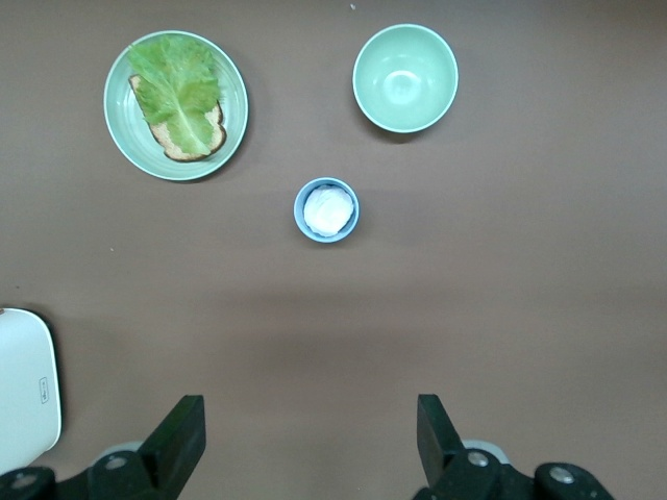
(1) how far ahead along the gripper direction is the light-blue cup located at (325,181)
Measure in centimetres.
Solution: The light-blue cup located at (325,181) is 35.5 cm ahead.
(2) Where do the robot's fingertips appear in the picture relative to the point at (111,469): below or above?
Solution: In the picture, the robot's fingertips are above the point at (111,469).
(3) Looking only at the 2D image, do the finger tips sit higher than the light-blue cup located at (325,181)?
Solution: No.
